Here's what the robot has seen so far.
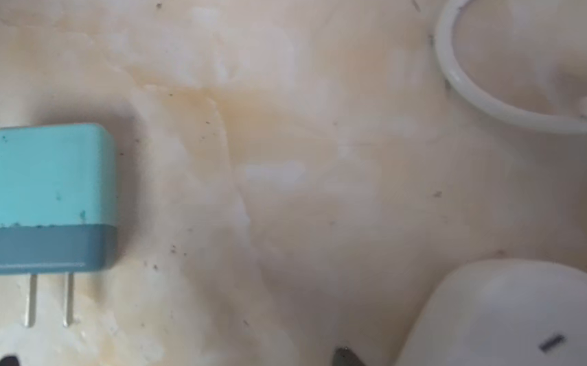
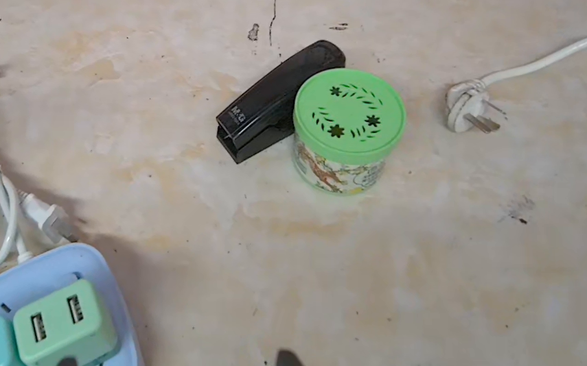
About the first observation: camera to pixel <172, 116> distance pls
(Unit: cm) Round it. 17 centimeters.
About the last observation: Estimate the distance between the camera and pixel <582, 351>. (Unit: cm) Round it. 31 centimeters.
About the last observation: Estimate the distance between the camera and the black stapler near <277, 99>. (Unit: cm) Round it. 33 centimeters.
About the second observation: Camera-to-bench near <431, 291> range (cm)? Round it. 32 centimeters.
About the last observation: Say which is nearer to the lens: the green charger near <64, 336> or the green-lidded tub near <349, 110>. The green charger.
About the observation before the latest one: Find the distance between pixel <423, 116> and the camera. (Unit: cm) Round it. 19 centimeters.
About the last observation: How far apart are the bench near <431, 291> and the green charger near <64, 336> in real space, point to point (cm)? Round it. 21 centimeters.
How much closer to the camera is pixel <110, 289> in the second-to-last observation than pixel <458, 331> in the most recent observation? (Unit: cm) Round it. 15 centimeters.
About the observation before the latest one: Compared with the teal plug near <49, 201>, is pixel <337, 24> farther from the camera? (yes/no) Yes.
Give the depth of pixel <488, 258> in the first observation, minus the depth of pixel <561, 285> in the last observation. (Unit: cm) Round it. -14 centimeters.
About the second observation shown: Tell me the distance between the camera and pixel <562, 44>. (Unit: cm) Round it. 43 centimeters.
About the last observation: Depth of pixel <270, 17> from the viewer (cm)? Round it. 43 centimeters.
